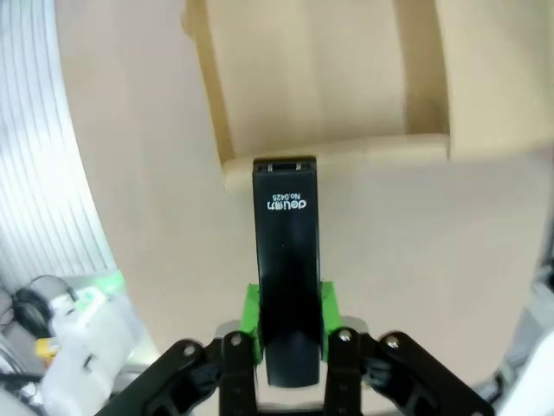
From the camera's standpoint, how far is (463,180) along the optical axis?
0.31 metres

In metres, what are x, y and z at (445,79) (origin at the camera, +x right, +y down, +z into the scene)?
(0.128, -0.103, 0.199)

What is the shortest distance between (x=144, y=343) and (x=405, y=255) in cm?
52.2

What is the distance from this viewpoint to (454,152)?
217 millimetres

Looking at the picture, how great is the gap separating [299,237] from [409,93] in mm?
226

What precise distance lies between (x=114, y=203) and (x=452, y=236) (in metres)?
0.40

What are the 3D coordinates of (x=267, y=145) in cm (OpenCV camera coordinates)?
(-1.0, -6.9, 30.2)

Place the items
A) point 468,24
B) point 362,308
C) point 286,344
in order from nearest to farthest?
point 286,344
point 468,24
point 362,308

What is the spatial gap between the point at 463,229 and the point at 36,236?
0.73 m

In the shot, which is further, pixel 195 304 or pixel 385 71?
pixel 195 304

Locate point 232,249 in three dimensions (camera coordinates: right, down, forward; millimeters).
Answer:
(-50, 38, 346)

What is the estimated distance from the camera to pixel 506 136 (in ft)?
0.70

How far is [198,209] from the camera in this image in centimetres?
32.9

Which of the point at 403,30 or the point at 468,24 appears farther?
the point at 403,30

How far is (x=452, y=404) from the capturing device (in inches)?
2.67

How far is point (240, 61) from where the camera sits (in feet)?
0.90

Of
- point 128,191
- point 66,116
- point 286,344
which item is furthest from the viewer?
point 66,116

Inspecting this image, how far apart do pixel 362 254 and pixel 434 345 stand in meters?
0.22

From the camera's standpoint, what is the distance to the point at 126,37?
25.9cm

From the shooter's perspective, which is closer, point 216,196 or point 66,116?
point 216,196

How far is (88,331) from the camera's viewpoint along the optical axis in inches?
17.71

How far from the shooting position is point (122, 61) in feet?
0.88

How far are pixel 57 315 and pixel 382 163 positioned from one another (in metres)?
0.65
